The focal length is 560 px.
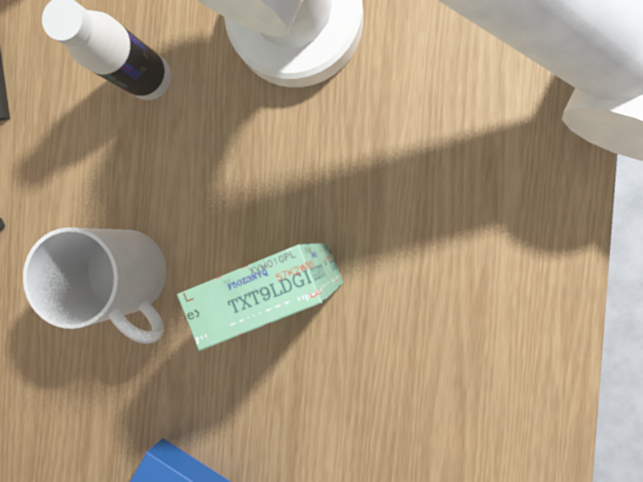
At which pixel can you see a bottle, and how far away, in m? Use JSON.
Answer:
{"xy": [107, 49], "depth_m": 0.419}

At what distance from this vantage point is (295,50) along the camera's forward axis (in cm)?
47.3

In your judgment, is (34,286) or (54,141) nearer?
(34,286)

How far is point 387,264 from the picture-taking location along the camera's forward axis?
499 mm

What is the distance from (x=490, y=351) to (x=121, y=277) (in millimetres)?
316

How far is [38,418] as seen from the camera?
1.775 feet

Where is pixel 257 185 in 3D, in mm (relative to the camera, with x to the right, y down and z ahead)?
(-59, -51, 514)

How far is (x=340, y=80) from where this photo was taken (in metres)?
0.504

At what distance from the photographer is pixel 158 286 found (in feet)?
1.683

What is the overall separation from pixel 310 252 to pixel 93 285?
258 mm

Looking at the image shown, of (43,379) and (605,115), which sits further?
(43,379)

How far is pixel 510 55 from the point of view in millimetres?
485

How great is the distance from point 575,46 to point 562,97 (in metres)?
0.181

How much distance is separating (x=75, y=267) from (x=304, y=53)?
0.919 ft

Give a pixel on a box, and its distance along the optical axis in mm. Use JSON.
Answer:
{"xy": [260, 293], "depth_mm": 348}

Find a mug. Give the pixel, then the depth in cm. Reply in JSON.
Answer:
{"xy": [86, 279], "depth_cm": 52.6}

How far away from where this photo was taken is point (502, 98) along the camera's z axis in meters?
0.486

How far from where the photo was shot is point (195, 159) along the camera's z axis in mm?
521

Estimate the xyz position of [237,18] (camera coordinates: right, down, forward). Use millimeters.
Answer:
(-58, -154, 387)

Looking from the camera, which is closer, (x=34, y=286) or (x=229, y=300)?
(x=229, y=300)
